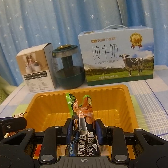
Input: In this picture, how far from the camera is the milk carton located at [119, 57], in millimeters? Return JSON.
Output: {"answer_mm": 439}
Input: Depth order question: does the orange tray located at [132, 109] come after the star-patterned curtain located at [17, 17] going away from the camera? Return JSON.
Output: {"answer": false}
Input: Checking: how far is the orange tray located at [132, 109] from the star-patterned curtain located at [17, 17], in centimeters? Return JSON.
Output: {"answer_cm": 99.9}
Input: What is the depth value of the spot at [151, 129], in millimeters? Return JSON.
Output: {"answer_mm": 267}
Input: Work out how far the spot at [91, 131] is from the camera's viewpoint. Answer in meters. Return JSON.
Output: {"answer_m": 0.123}
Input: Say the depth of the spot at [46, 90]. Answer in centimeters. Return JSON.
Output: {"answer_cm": 53.2}
